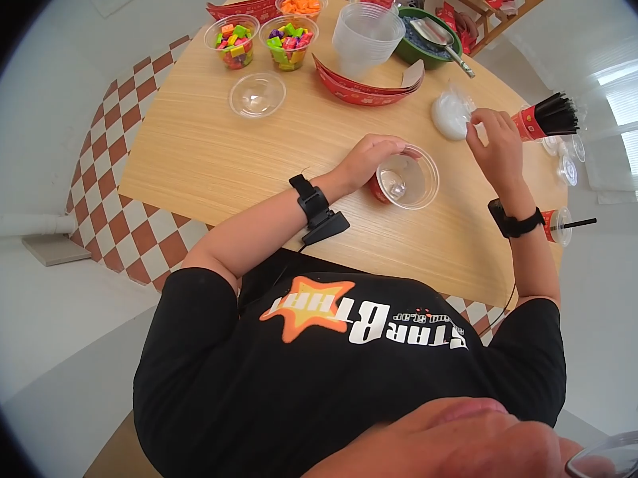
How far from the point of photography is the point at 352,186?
33.3 centimetres

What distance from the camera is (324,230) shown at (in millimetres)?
358

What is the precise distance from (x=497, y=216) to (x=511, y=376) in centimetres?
27.8

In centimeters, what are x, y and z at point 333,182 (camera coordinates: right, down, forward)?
(1.9, -7.7, 33.0)

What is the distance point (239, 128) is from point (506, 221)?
1.525 ft

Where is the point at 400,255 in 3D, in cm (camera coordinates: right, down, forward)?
(14.4, 2.9, 41.7)

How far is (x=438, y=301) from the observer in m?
0.278

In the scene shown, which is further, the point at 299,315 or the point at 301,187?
the point at 301,187

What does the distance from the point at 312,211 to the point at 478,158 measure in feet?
0.847

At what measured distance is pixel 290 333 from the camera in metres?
0.213

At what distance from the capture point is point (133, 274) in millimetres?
1071

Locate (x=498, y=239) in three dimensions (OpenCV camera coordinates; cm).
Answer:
(39.5, -0.1, 43.9)

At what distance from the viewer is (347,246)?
0.402m

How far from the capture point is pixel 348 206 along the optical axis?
0.399 m

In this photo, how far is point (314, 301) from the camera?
0.810 feet

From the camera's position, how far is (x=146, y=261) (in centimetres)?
105.5

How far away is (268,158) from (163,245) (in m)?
0.987

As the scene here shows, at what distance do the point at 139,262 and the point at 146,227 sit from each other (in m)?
0.203

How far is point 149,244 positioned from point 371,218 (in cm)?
116.3
